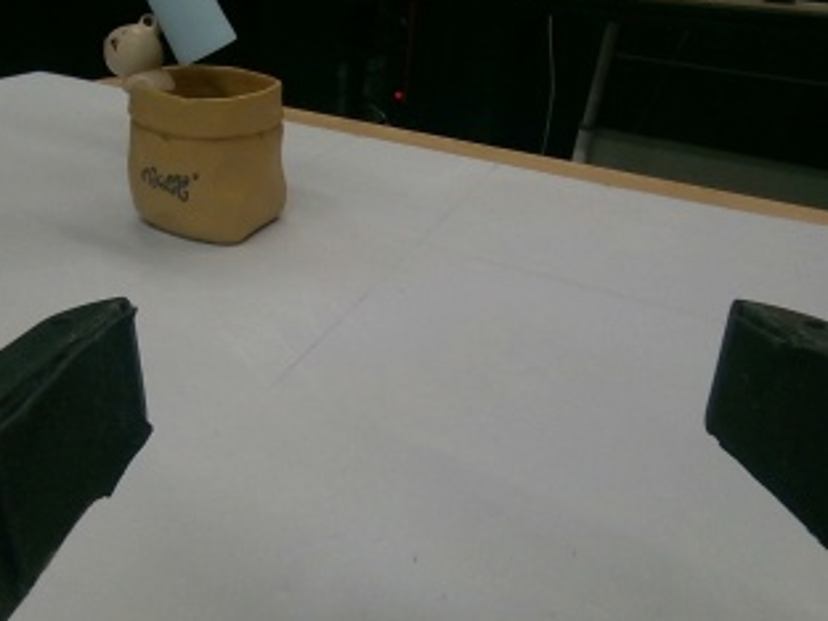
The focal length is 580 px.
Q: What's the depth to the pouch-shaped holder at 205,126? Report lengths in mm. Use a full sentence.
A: The pouch-shaped holder at 205,126 has a depth from the camera of 272 millimetres.
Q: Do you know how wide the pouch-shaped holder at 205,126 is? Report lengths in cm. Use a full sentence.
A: The true width of the pouch-shaped holder at 205,126 is 7.6 centimetres.
